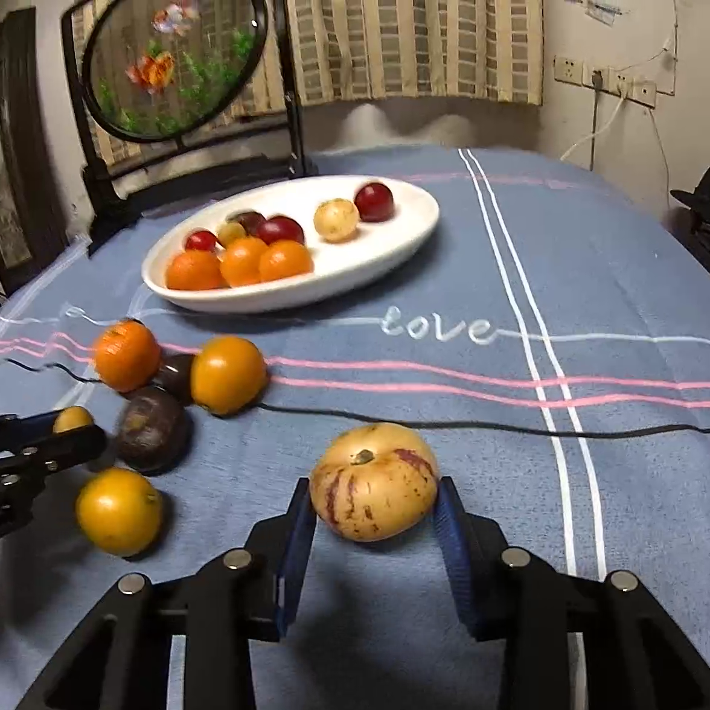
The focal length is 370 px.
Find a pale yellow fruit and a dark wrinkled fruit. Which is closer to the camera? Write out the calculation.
Pale yellow fruit: pixel (374, 480), depth: about 10.5 cm
Dark wrinkled fruit: pixel (153, 434), depth: about 15.3 cm
Compare the depths: 10.5 < 15.3
Answer: pale yellow fruit
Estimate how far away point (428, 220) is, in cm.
25.4
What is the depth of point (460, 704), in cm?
8.7
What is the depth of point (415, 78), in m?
0.687
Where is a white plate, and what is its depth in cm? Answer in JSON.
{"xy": [300, 290], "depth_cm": 20.5}
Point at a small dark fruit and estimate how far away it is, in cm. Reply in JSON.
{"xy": [374, 200], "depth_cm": 30.3}
